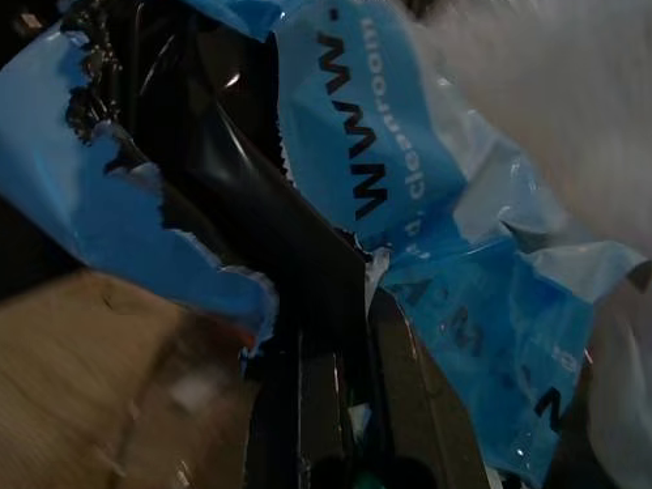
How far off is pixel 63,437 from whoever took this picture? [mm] ~328 mm
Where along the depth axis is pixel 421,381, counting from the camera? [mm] ~78 mm
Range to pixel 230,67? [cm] ~10.9 cm
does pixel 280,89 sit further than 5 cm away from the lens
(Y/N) Y
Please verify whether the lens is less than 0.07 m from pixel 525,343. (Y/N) N
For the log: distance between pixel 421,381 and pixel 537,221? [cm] ~8.4 cm
